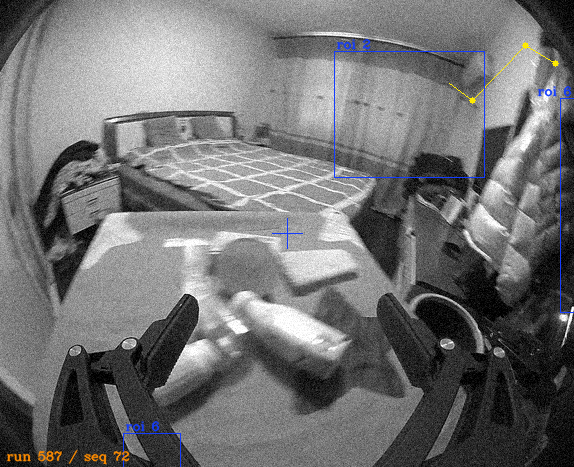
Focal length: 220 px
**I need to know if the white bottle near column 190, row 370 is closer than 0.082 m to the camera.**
No.

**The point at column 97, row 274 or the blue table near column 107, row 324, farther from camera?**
Looks like the point at column 97, row 274.

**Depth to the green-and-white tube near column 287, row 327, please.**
I'd estimate 0.237 m.

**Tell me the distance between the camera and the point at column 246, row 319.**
0.249 m from the camera.

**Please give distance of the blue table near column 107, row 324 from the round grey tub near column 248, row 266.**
Straight line: 0.239 m.

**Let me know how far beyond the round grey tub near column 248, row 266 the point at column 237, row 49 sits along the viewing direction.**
2.010 m.

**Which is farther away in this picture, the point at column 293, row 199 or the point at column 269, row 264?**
the point at column 293, row 199

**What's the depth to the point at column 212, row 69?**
It's about 2.218 m away.

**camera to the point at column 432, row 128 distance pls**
Around 2.248 m.

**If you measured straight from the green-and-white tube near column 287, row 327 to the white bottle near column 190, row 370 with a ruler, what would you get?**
I'd say 0.118 m.

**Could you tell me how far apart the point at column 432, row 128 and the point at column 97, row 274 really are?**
Close to 3.419 m.

